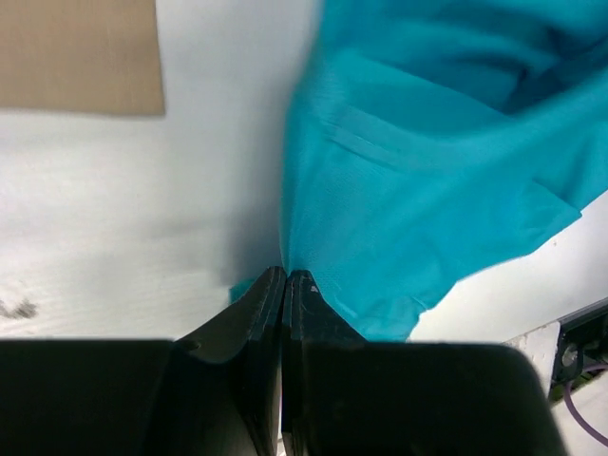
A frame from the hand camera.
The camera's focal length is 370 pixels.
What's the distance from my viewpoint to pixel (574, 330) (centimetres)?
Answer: 42.2 cm
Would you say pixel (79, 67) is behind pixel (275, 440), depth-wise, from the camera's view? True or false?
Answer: true
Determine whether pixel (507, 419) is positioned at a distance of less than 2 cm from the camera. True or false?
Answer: false
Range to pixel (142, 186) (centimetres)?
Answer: 19.0 cm
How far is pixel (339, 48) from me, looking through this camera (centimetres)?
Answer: 19.7 cm
